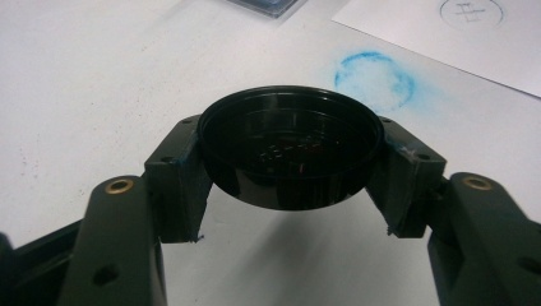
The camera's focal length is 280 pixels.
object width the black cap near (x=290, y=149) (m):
0.057
